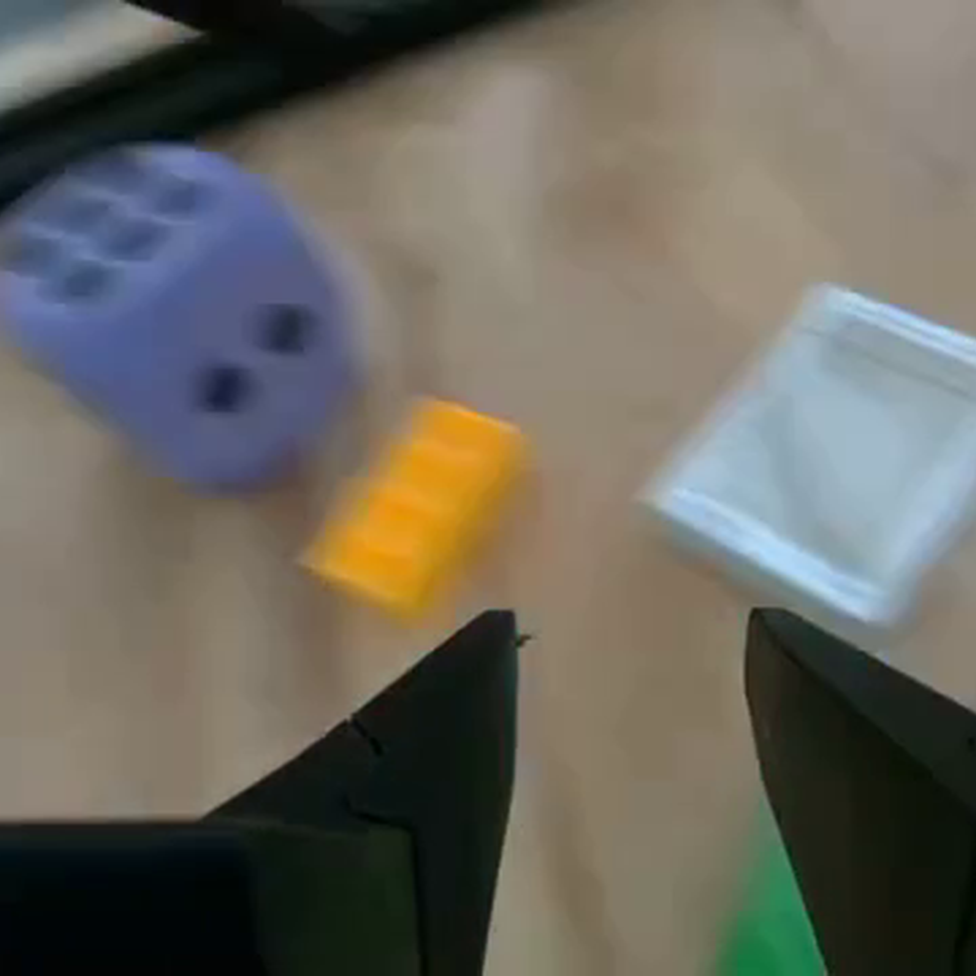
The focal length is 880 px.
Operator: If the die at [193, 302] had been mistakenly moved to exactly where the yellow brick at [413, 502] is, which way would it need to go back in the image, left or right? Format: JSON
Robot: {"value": "left"}
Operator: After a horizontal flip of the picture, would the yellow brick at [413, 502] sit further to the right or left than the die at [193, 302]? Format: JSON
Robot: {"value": "left"}
